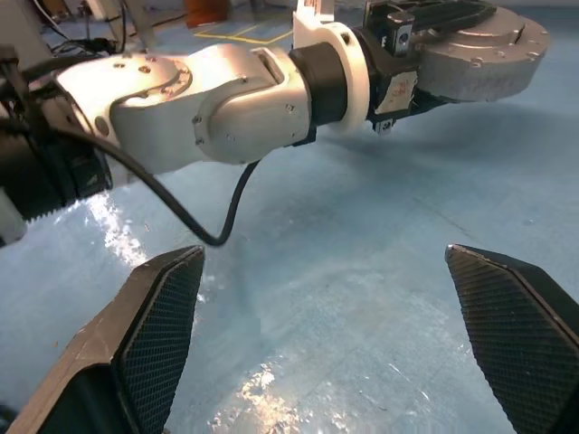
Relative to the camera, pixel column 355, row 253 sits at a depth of 232 mm.
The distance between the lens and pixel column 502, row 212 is 237 mm.
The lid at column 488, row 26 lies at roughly 209 mm from the camera.
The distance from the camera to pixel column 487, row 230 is 227 mm.
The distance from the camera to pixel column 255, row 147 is 199 mm.
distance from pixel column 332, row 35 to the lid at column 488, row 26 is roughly 95 mm
